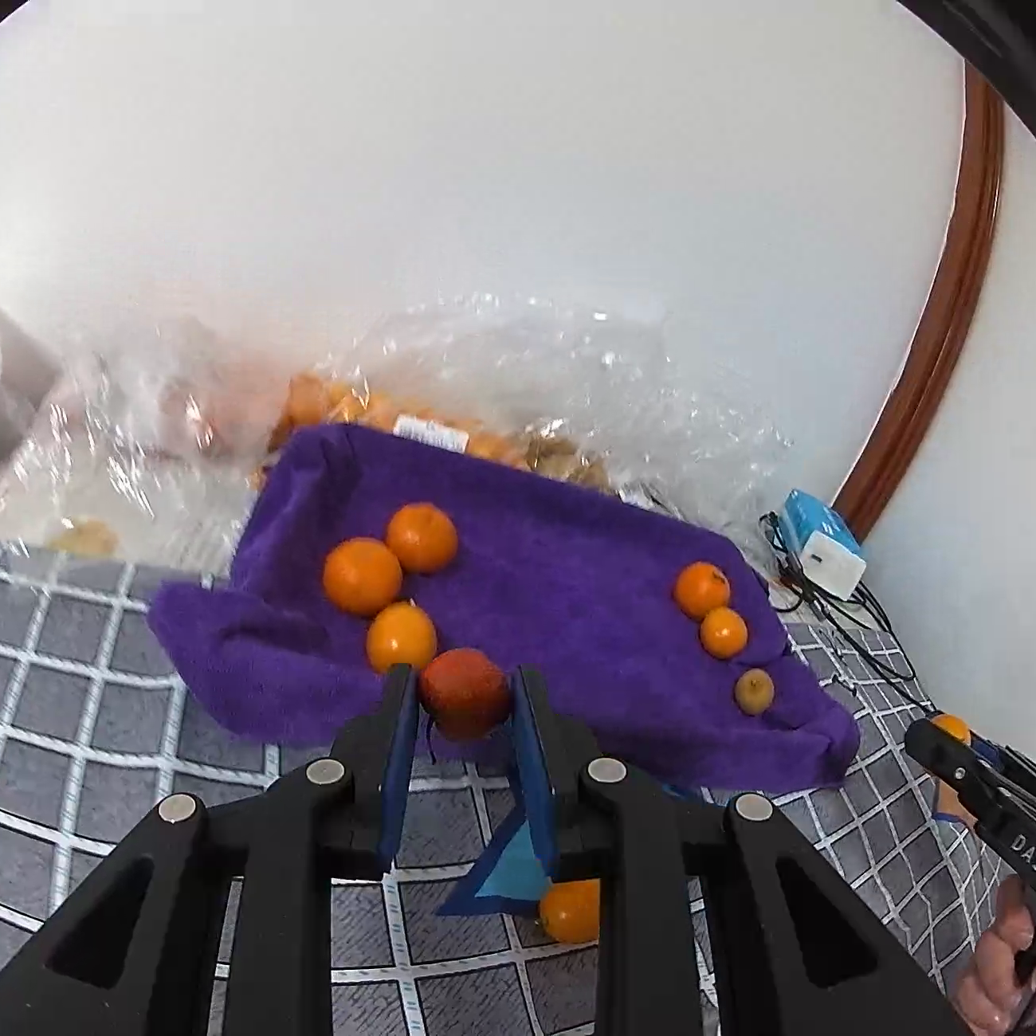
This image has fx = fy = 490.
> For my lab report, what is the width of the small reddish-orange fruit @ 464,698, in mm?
around 21 millimeters
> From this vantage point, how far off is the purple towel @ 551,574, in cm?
around 31.7 centimeters
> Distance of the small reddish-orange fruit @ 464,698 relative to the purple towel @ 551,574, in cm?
around 20.8 centimeters
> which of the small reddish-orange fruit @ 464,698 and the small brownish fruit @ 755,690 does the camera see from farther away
the small brownish fruit
